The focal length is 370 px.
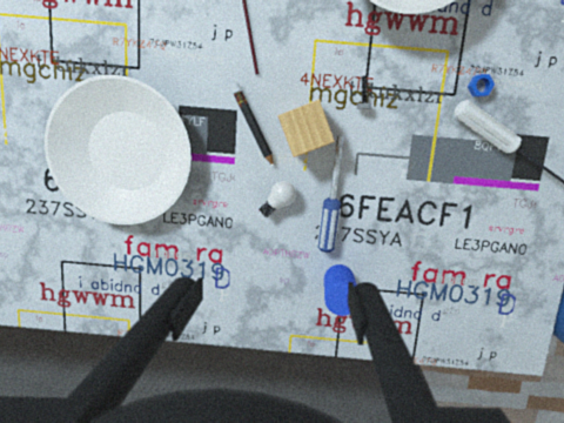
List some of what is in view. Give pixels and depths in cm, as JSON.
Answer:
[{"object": "bulb", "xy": [279, 197], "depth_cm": 36.2}, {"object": "bolt", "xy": [363, 95], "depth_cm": 35.1}, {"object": "pencil", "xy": [252, 122], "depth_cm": 36.6}, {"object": "cylinder", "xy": [337, 288], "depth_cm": 34.5}, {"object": "nut", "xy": [487, 81], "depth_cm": 34.0}, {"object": "screwdriver", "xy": [331, 208], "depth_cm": 36.6}]

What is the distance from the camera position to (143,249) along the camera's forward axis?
1.354ft

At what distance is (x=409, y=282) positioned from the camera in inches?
15.42

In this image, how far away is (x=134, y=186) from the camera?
0.395 meters

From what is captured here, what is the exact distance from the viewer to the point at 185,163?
36.8 centimetres

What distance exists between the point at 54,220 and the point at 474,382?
1154mm

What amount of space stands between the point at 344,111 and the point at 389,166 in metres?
0.071

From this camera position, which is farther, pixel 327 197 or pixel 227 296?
pixel 227 296

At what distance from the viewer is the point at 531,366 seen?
0.397m

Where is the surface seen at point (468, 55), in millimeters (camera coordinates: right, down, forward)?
(177, -149, 343)

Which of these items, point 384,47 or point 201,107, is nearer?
point 384,47

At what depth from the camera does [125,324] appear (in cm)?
43.3

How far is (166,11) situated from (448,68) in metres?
0.275

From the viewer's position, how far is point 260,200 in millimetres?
390

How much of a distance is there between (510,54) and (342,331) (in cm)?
32.8

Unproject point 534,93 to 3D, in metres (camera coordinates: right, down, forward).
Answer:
(0.243, -0.114, 0.343)

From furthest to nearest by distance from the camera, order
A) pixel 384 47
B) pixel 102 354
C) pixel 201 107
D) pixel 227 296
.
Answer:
pixel 102 354 > pixel 227 296 > pixel 201 107 > pixel 384 47

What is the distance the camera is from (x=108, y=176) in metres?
0.396
